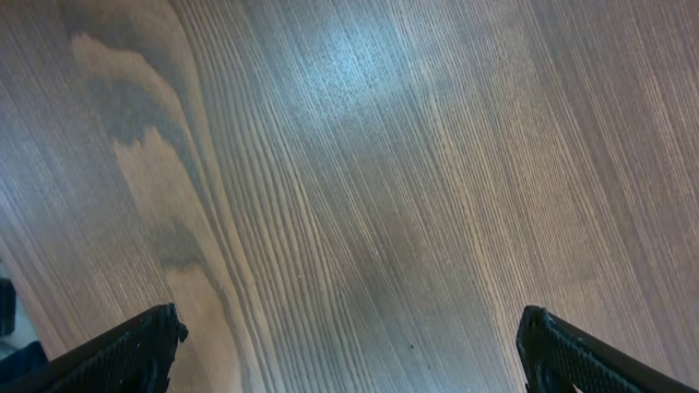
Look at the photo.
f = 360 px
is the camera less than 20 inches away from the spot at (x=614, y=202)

Yes

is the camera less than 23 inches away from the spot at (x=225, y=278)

Yes

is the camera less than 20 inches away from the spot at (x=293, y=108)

Yes

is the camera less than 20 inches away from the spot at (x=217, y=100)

Yes

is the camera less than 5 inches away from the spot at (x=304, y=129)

No

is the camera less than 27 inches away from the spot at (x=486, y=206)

Yes

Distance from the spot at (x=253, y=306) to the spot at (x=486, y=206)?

9.1 inches

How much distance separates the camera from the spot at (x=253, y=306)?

13.1 inches

